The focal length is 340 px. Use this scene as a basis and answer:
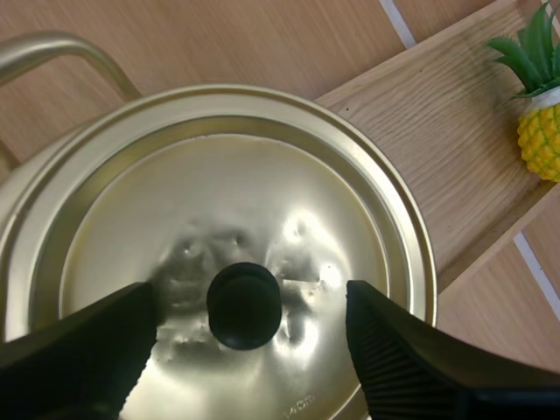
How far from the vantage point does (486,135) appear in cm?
27.4

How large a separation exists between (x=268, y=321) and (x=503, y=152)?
0.260 meters

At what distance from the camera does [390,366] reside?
7.8 centimetres

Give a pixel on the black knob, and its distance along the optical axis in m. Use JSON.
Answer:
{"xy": [243, 305], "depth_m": 0.117}

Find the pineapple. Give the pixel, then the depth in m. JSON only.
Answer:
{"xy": [542, 132], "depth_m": 0.246}

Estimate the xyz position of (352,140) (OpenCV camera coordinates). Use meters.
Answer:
(0.028, -0.030, 0.146)

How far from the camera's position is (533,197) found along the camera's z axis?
0.907ft

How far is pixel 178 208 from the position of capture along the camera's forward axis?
0.131 metres

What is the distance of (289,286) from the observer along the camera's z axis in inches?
5.40

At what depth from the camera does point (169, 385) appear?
125mm

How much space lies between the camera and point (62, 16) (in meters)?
0.189

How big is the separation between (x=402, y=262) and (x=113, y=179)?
0.407 ft

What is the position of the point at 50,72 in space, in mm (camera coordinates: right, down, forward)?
(-129, -75, 185)

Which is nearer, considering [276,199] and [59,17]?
[276,199]

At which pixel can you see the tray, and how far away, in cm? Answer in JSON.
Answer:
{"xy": [438, 139], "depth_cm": 25.8}

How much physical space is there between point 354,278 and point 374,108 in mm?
142

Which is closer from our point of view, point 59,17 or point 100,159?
point 100,159

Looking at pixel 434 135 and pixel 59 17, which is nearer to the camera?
pixel 59 17

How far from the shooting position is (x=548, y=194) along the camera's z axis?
0.270 metres

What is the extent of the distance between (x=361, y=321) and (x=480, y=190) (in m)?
0.219
